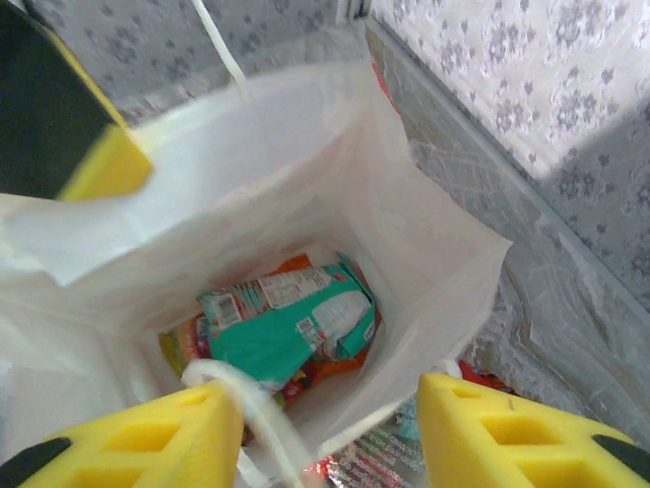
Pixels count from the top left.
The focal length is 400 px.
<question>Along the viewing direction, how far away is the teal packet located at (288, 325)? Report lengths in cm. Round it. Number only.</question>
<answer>33</answer>
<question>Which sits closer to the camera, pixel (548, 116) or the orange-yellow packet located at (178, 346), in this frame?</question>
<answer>orange-yellow packet located at (178, 346)</answer>
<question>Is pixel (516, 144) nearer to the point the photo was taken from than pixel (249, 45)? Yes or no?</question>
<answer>Yes</answer>
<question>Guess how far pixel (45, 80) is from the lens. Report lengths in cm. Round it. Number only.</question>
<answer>12</answer>
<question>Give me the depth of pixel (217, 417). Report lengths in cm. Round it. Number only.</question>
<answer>8</answer>
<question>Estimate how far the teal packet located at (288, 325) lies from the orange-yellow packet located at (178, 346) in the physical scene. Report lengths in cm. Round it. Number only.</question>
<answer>11</answer>
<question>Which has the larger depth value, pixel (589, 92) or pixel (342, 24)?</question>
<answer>pixel (342, 24)</answer>
